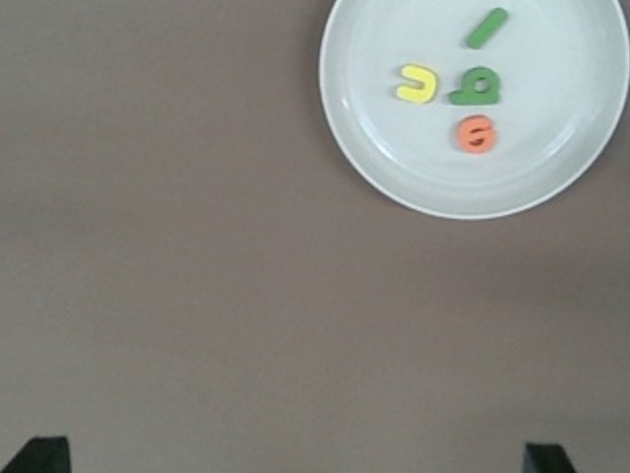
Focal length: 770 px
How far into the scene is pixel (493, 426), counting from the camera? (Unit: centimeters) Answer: 60.3 cm.
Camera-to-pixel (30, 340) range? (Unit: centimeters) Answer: 62.1 cm.
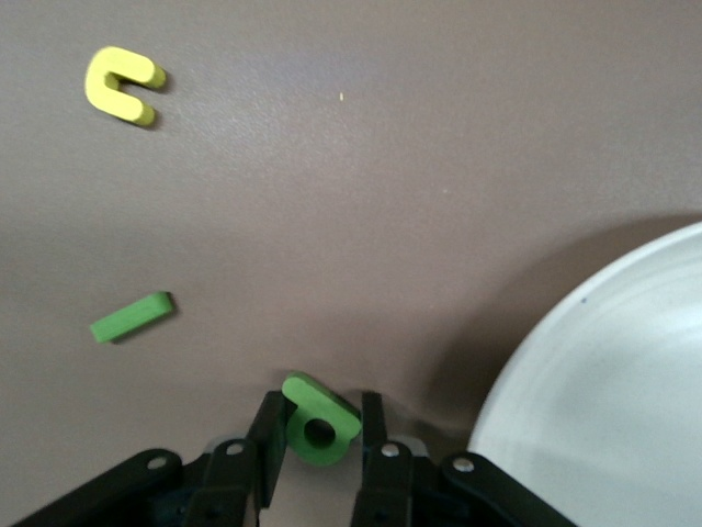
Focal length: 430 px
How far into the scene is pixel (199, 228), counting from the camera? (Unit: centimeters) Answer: 16.0 cm.
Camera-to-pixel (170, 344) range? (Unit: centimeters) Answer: 16.4 cm.
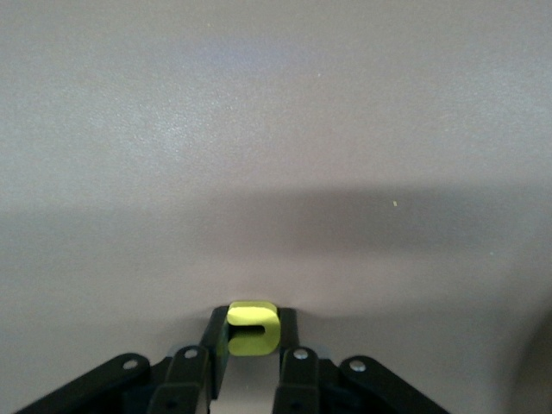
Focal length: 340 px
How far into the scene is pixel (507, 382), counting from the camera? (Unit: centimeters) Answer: 15.6 cm.
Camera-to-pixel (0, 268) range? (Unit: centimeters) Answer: 15.9 cm.
